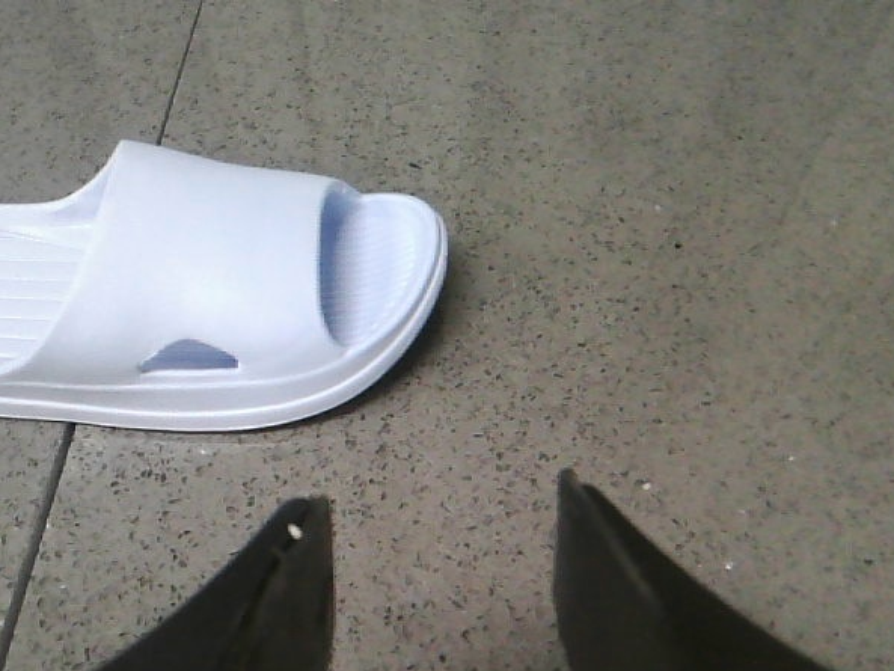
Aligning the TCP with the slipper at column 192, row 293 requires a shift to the left.
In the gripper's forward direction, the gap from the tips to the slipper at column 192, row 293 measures fourteen centimetres.
